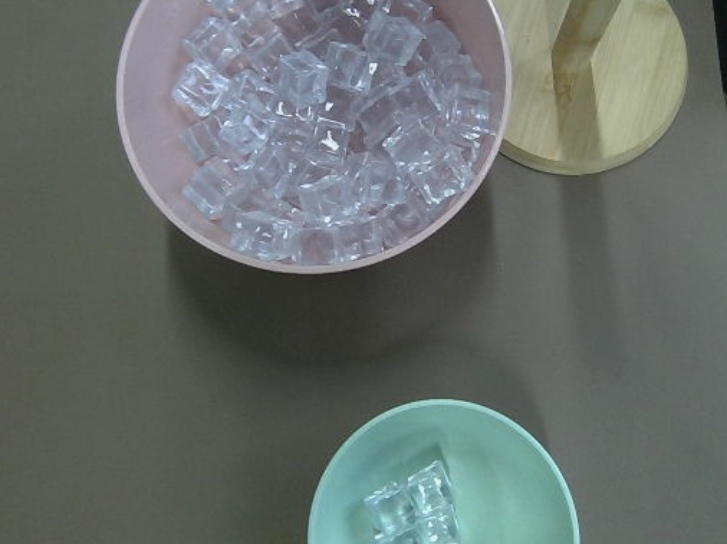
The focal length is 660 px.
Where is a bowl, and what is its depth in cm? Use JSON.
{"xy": [513, 501], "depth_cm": 38.6}
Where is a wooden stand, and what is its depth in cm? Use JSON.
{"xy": [596, 40], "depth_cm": 38.7}
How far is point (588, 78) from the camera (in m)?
0.42
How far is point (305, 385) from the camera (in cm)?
40.5
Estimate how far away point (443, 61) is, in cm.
37.3
